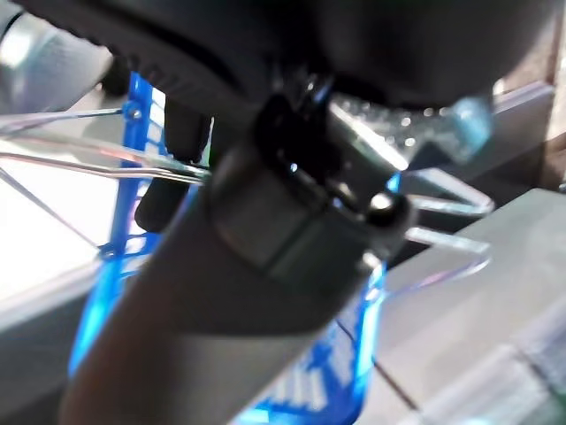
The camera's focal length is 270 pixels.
From the lens, the spot at pixel x=471, y=401 is about 17.8cm away.
Measured in 3D, the distance from the spot at pixel x=395, y=300 to the spot at pixel x=471, y=401 is 42.6cm.
The camera is separated from the spot at pixel x=56, y=397 by 43.9cm.
